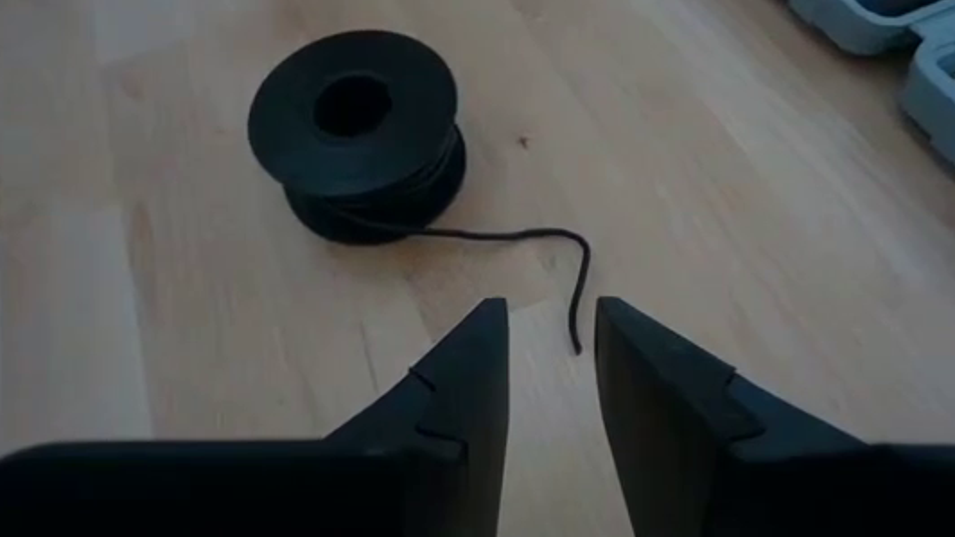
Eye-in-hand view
How wide does the hand have to open to take the small black spool at 354,132, in cm?
6.1
